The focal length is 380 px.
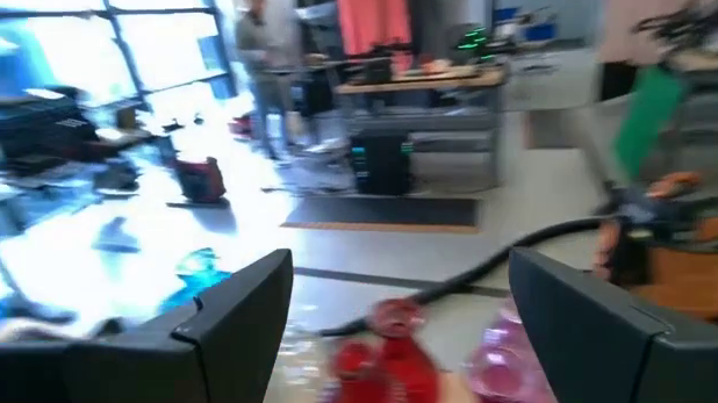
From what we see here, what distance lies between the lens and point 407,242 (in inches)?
94.70

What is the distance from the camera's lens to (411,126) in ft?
9.705

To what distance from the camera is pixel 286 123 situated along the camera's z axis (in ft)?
13.445

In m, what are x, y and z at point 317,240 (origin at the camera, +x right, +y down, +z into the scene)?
(-0.279, 0.268, 2.577)

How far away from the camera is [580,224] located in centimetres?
226.6

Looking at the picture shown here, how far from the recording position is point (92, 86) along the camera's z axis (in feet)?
12.204

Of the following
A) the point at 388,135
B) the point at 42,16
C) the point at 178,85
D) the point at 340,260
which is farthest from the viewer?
the point at 178,85

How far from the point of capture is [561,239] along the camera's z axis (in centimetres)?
218.8

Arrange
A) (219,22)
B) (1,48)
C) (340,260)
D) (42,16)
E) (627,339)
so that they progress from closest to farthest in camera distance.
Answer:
(627,339)
(340,260)
(1,48)
(42,16)
(219,22)

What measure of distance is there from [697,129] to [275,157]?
12.455 feet

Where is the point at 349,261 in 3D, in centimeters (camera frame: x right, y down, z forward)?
(-5.8, 36.6, 229.5)

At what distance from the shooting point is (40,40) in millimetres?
3333

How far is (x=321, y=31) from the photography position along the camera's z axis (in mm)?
3362

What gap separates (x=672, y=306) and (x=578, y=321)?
1.791 meters

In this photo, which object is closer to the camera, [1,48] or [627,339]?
[627,339]

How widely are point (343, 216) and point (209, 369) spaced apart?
2.772 metres

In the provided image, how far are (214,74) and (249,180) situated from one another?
2221 mm

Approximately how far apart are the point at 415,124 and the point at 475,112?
48.3 centimetres

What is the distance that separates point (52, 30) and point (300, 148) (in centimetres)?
244.6

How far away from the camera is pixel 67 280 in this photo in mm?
2544

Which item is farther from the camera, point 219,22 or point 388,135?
point 219,22

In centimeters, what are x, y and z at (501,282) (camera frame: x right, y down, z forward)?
(73.8, 42.1, 193.3)

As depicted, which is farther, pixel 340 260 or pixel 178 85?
pixel 178 85
